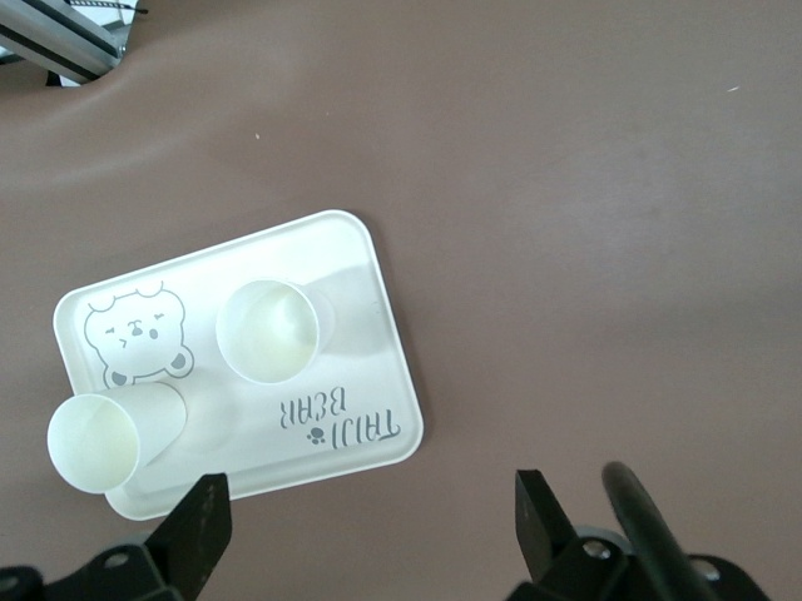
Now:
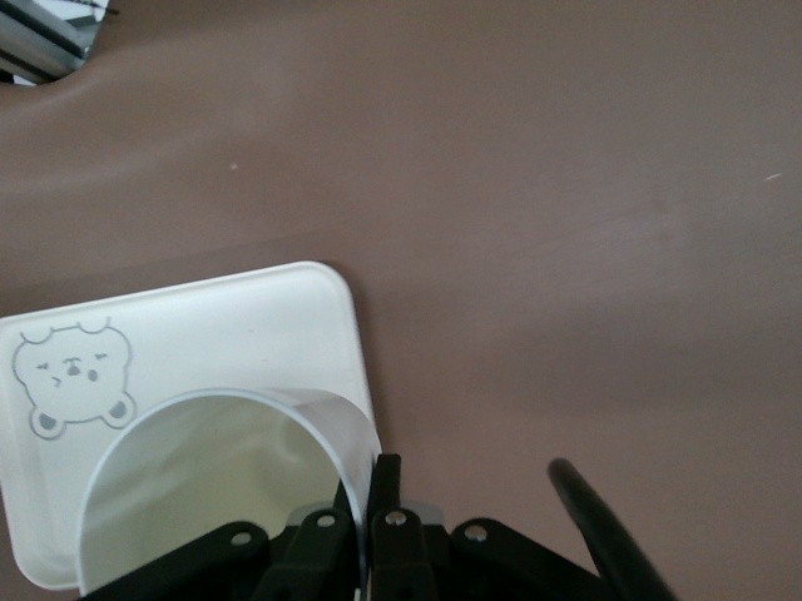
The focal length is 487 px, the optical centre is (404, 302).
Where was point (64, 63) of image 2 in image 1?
[104, 62]
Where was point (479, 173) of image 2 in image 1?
[472, 116]
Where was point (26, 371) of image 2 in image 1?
[97, 336]
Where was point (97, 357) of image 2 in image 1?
[155, 317]
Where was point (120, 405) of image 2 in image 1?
[180, 357]
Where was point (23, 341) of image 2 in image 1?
[91, 310]
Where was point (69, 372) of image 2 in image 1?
[133, 333]
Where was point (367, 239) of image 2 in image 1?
[380, 186]
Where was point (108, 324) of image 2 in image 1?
[162, 287]
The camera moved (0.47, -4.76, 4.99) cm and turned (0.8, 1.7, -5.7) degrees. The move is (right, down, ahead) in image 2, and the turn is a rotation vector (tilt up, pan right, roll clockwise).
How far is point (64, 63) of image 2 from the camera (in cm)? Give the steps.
Match in image 1: (104, 62)
Lens distortion: small
Corrected for the turn = (104, 62) rotated by (-0.8, -1.7, 5.7) degrees = (111, 37)
Disparity in x = 111 - 64 = 47 px
Pixels from centre = 111 - 404 = -293 px
Depth = (focal length · move right - pixels from centre · move ahead) / disparity = (487 · 0.47 - (-293) · 4.99) / 47 = (228.89 - (-1462.07)) / 47 = 1690.96 / 47 = 36.0 cm
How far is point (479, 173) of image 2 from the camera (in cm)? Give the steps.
Match in image 1: (472, 116)
Lens distortion: small
Corrected for the turn = (472, 116) rotated by (-0.8, -1.7, 5.7) degrees = (475, 131)
Disparity in y = 131 - 173 = -42 px
Pixels from centre = 131 - 302 = -171 px
Depth = (focal length · move down - pixels from centre · move ahead) / disparity = (487 · (-4.76) - (-171) · 4.99) / (-42) = (-2318.12 - (-853.29)) / (-42) = -1464.83 / (-42) = 34.9 cm
